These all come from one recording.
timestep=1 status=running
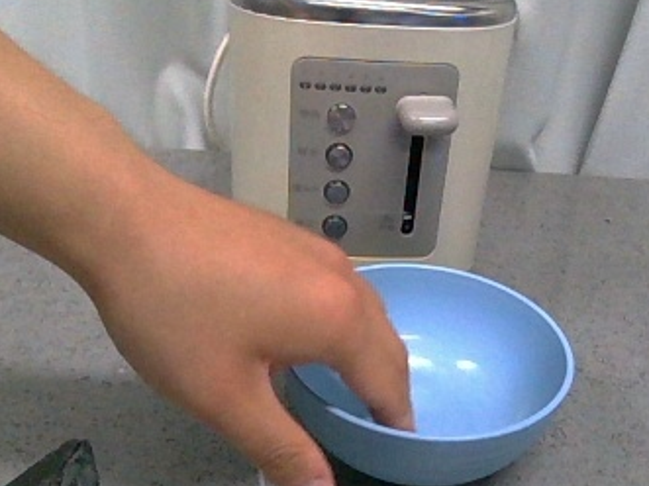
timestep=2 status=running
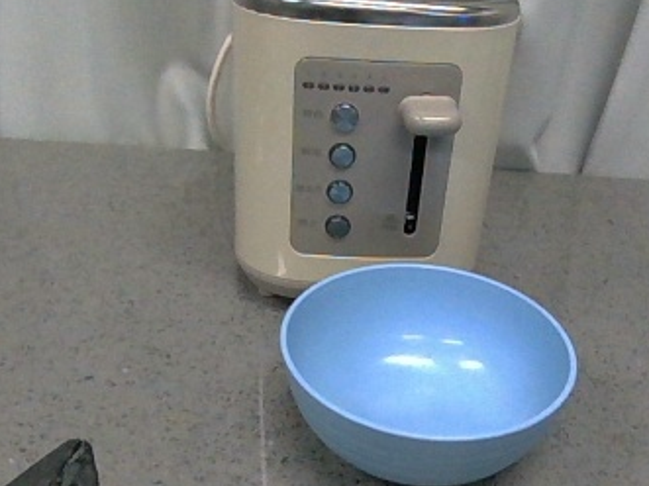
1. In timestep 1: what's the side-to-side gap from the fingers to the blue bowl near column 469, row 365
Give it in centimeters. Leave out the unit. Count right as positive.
6.0
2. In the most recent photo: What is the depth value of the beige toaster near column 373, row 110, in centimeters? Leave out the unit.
40.9
